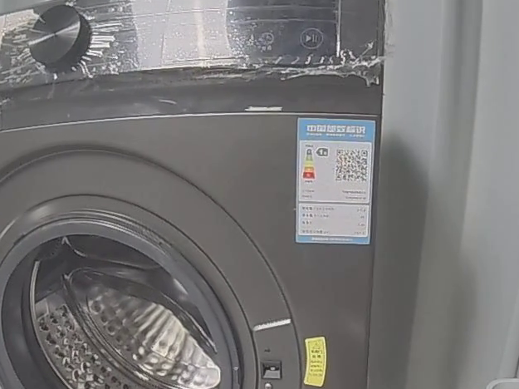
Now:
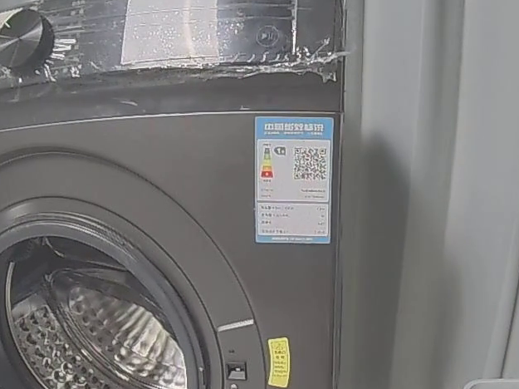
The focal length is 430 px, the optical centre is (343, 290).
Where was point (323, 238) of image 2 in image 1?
[363, 238]
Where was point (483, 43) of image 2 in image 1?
[500, 47]
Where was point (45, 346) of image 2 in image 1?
[64, 345]
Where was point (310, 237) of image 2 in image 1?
[350, 238]
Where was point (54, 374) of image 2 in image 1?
[74, 373]
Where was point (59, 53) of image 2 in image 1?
[96, 50]
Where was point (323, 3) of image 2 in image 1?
[366, 7]
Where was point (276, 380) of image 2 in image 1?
[311, 379]
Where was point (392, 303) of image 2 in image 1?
[409, 304]
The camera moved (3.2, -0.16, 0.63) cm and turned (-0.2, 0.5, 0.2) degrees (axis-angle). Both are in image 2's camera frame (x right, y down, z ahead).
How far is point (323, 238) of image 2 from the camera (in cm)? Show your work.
Match in image 1: (363, 238)
Lens distortion: small
Corrected for the turn = (363, 238) rotated by (0.2, -0.5, -0.2) degrees = (359, 236)
Shift in x = 359 − 323 = 36 px
Pixels from centre = 359 − 343 = 16 px
Depth = (focal length × move right − pixels from centre × move ahead) ÷ shift = (430 × 3.2 − 16 × 0.63) ÷ 36 = (1376 − 10.08) ÷ 36 = 1365.92 ÷ 36 = 37.9 cm
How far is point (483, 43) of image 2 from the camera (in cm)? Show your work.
Match in image 1: (500, 47)
Lens distortion: too large to triangulate
Depth ≈ 84.4 cm
